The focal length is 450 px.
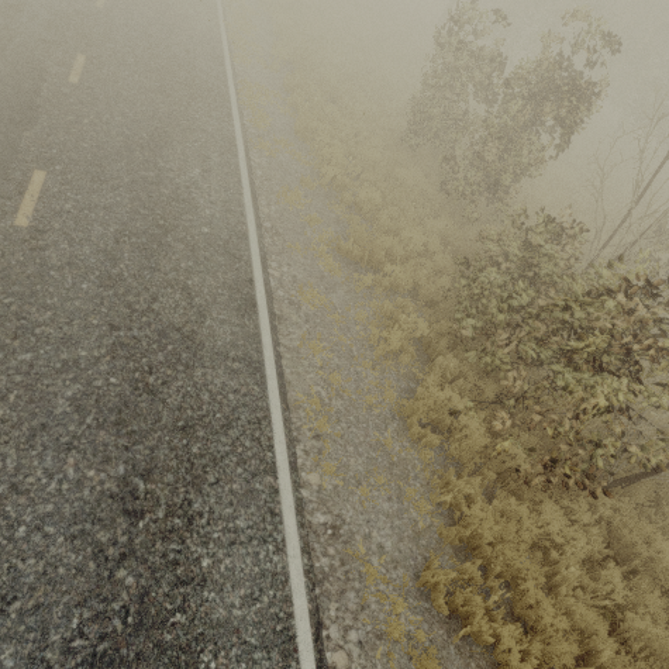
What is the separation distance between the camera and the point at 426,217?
12082mm

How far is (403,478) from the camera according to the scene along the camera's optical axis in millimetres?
6556

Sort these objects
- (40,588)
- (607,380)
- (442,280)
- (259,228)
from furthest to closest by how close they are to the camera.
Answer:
(442,280)
(259,228)
(607,380)
(40,588)

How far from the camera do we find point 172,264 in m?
7.25

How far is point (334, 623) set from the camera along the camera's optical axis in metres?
4.89

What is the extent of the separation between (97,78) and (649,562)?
1417 cm

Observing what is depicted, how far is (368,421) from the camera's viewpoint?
699 centimetres

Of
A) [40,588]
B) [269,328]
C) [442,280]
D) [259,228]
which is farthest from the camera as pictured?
[442,280]

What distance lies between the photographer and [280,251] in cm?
895

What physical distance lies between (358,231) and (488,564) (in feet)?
22.3

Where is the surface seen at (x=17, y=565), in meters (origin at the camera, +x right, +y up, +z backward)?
(-2.89, -2.10, -3.92)

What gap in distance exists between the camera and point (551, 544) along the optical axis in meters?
6.53

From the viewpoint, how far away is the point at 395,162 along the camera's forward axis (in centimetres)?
1360

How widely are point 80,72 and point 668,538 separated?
14.8 meters

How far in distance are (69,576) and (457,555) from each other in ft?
15.3

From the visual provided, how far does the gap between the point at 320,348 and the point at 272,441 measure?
6.70 feet

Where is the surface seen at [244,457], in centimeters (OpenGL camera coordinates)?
(-114, -154, -558)

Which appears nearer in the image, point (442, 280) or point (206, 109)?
point (442, 280)

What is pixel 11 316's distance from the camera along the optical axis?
5.49m

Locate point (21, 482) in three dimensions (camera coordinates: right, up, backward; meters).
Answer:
(-3.15, -1.49, -4.36)

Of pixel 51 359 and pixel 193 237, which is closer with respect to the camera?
pixel 51 359

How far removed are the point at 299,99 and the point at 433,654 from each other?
45.5 ft

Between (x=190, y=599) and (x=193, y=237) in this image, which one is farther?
(x=193, y=237)
